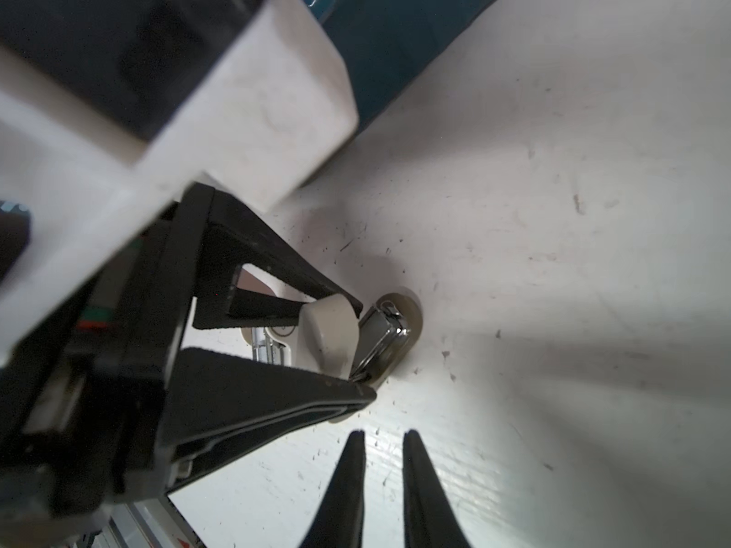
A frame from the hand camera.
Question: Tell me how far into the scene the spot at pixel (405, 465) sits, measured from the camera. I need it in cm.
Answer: 8.5cm.

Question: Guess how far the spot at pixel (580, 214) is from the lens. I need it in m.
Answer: 0.115m.

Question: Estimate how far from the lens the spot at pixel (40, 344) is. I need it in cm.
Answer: 7.3cm.

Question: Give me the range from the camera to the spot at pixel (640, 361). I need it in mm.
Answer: 98mm.

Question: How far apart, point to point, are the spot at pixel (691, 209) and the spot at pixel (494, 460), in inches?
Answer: 4.3in.

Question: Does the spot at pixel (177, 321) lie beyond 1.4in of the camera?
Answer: Yep.

